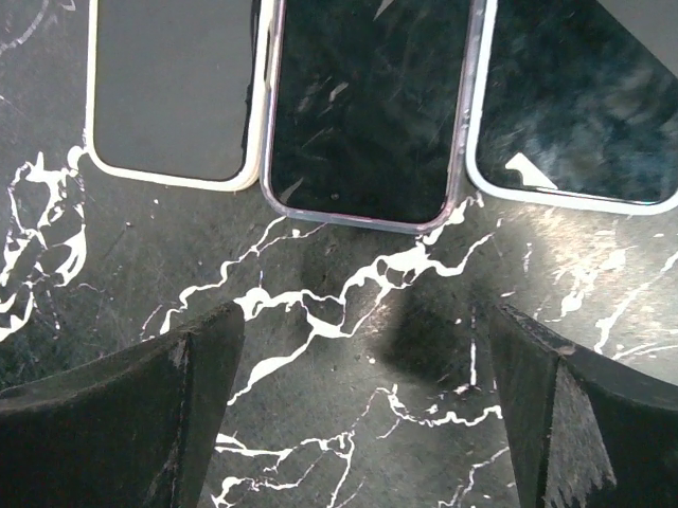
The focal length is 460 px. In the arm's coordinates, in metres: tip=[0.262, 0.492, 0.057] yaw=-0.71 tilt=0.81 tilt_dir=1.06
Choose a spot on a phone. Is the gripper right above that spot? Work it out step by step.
Phone: pixel (600, 68)
Going straight down, the gripper lands at: (386, 294)
Error right in the picture ≈ 0.076 m
Error up in the picture ≈ 0.080 m
Picture right, in the arm's axes = (cos(yaw), sin(yaw)) = (cos(-0.71), sin(-0.71)) = (0.758, -0.652)
Picture up, in the arm's axes = (-sin(yaw), cos(yaw)) = (0.652, 0.758)
Move = error right * picture right + error up * picture up = 0.076 * (0.758, -0.652) + 0.080 * (0.652, 0.758) = (0.110, 0.011) m
Target = tip + move = (0.262, 0.492) + (0.110, 0.011) = (0.372, 0.503) m
Distance to move = sqrt(0.110^2 + 0.011^2) = 0.111 m
Lined up (within 0.02 m)? 0.111 >= 0.02, so no
